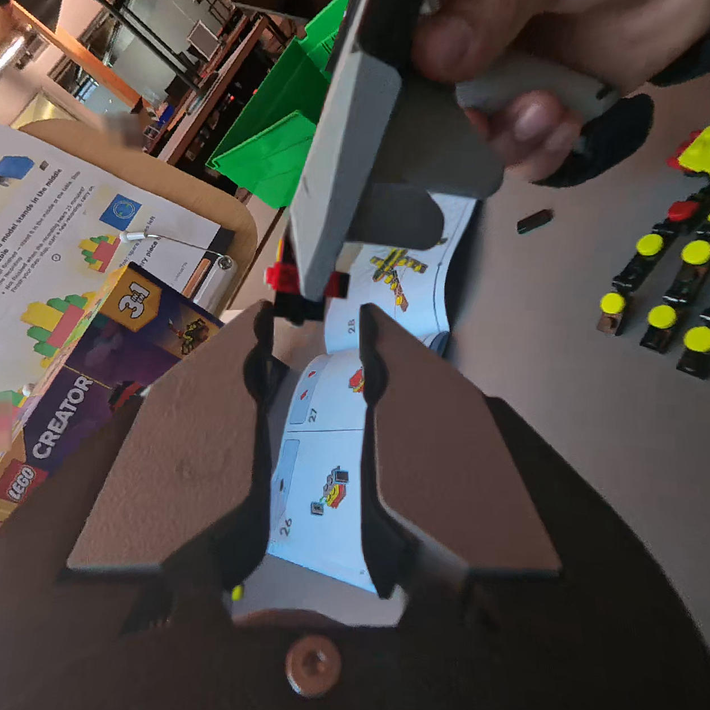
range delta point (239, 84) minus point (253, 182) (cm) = 140.5
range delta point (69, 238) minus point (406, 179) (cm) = 22.8
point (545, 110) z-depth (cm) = 16.4
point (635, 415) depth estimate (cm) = 17.1
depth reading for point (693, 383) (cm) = 16.4
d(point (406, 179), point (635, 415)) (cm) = 11.7
